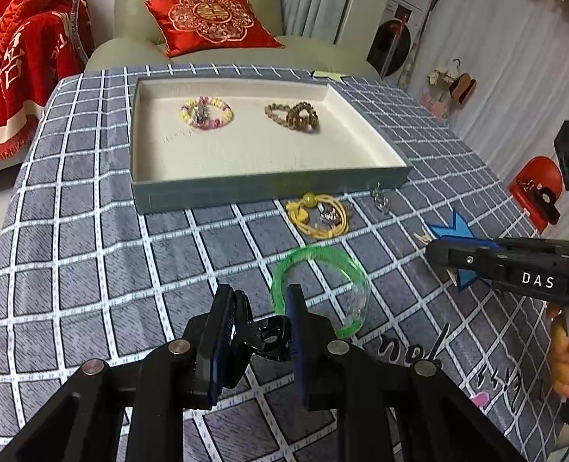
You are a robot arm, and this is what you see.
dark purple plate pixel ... not visible
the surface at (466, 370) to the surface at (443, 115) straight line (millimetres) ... 2357
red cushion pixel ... (211, 19)
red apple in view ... nope
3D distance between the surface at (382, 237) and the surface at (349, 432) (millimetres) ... 231
